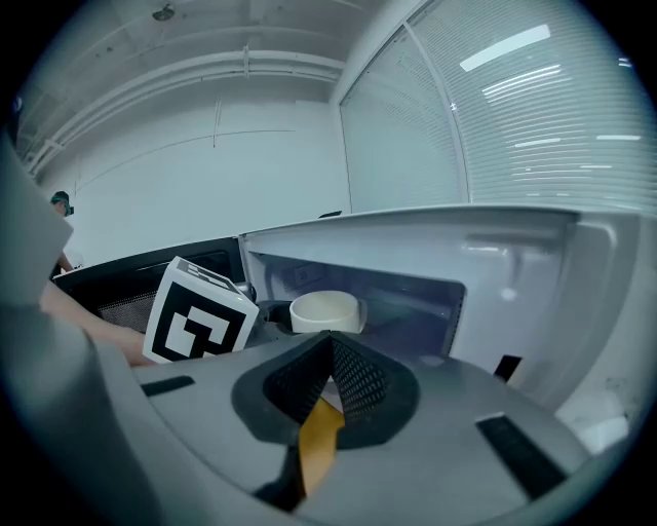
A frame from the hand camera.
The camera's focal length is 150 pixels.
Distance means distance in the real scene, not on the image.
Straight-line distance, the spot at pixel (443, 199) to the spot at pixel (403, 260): 0.871 m.
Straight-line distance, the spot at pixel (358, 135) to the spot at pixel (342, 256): 1.608 m.
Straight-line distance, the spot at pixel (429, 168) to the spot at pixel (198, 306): 1.033 m.
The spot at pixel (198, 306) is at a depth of 0.079 m.
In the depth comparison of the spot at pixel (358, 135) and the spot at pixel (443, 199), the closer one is the spot at pixel (443, 199).
